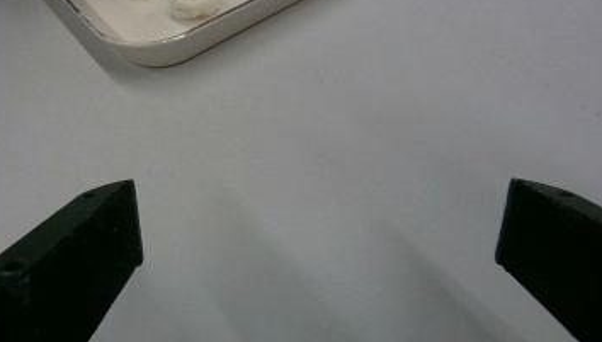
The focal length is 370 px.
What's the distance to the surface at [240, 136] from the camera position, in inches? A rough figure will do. About 6 inches from the camera.
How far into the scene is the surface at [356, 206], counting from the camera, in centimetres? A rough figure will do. The surface at [356, 206] sits about 13 centimetres away.
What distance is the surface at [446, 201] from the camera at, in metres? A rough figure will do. Somewhere near 0.13 metres.
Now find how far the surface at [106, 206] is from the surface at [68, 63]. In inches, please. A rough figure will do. 5 inches or so.
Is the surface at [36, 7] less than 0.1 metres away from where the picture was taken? no
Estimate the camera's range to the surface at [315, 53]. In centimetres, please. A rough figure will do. I'd say 18 centimetres.
